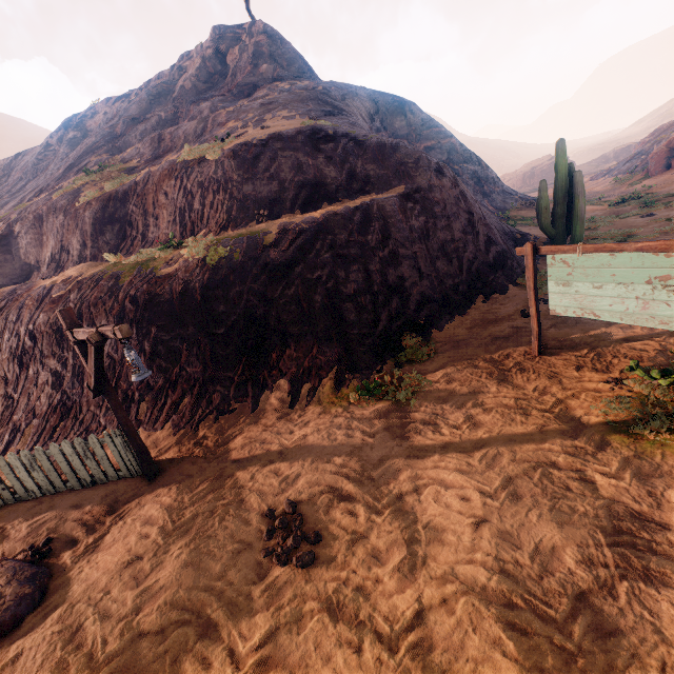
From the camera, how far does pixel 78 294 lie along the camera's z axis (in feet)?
28.8

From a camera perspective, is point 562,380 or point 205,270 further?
point 205,270

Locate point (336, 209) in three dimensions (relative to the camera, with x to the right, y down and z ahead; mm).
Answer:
(-15, -3720, 9797)

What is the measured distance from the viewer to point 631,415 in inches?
186

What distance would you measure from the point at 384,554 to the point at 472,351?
4.95 m

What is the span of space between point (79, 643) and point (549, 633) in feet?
14.6

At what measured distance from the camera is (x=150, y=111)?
28375mm

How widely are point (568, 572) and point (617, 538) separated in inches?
26.1

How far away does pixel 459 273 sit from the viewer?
10.6 m

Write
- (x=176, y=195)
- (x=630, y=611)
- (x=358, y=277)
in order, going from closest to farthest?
1. (x=630, y=611)
2. (x=358, y=277)
3. (x=176, y=195)

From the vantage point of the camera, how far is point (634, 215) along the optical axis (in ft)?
57.4

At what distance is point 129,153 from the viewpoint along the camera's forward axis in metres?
21.9

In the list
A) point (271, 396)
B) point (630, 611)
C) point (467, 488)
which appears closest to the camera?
point (630, 611)

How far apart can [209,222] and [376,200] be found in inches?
220

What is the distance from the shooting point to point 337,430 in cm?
573

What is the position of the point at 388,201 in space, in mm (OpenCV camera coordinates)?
(1549, -4103, 10219)

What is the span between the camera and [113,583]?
3.94m

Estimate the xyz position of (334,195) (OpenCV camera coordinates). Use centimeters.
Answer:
(-9, -473, 1124)

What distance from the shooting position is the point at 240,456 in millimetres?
5738

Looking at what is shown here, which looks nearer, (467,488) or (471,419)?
(467,488)

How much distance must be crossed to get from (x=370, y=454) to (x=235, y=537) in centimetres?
212

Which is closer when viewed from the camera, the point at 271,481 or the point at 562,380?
the point at 271,481

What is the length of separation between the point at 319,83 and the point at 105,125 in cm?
1928
